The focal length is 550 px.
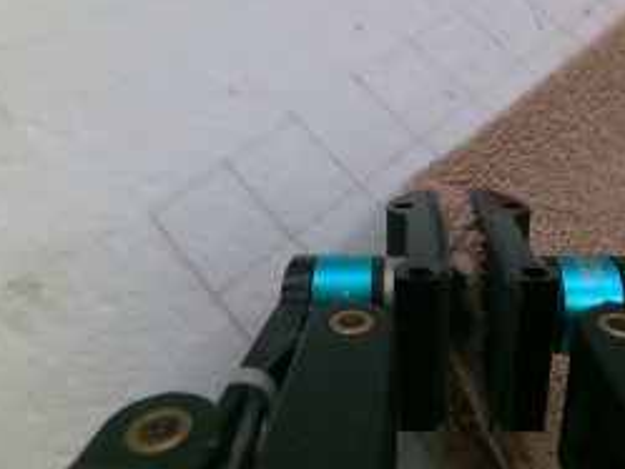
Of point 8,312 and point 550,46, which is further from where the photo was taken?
point 550,46

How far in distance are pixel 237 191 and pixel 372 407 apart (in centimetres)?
7.6

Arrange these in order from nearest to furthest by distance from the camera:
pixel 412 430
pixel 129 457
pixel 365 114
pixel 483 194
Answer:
pixel 129 457 < pixel 412 430 < pixel 483 194 < pixel 365 114

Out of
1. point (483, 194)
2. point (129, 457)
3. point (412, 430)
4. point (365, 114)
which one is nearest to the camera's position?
point (129, 457)

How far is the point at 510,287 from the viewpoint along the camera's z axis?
0.256 ft

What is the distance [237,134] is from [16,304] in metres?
0.06

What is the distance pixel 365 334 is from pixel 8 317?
3.07 inches

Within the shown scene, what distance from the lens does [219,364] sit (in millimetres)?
110

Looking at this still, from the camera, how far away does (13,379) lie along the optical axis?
110 millimetres

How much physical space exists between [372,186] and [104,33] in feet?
0.26

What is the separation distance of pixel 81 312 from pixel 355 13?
99mm

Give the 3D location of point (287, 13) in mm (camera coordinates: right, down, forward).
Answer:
(-6, -59, 147)

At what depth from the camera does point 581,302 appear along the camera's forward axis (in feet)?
0.25

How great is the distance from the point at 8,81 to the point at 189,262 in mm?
65

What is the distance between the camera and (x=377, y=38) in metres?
0.14

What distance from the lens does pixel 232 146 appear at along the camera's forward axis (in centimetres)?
13.0

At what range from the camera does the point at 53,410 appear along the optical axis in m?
0.11

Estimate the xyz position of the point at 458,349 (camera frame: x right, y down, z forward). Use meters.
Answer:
(0.025, 0.020, 0.092)

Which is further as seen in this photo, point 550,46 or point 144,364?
point 550,46

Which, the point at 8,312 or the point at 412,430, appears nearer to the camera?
the point at 412,430

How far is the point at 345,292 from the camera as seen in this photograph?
0.09 m

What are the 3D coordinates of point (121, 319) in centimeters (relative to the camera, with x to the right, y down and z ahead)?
(-3.6, 1.6, 11.4)

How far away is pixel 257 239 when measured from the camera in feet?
0.39
